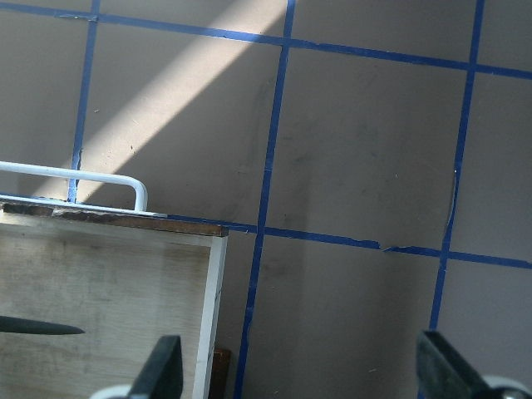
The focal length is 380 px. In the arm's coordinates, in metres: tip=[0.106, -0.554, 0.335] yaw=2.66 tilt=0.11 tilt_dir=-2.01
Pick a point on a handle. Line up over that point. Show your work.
Handle: pixel (10, 166)
Going straight down, the gripper lands at: (279, 248)
Offset right in the image ≈ -0.252 m
Offset up in the image ≈ 0.096 m
Image right, in the arm's axes = (cos(yaw), sin(yaw)) = (cos(2.66), sin(2.66)) = (-0.886, 0.463)
Image up, in the arm's axes = (-sin(yaw), cos(yaw)) = (-0.463, -0.886)
Move = offset right * image right + offset up * image up = -0.252 * (-0.886, 0.463) + 0.096 * (-0.463, -0.886) = (0.179, -0.202) m
New position = tip + move = (0.106, -0.554) + (0.179, -0.202) = (0.285, -0.756) m
Distance to move = sqrt(0.179^2 + (-0.202)^2) = 0.270 m
Lined up to begin with (within 0.02 m)? 0.270 >= 0.02, so no
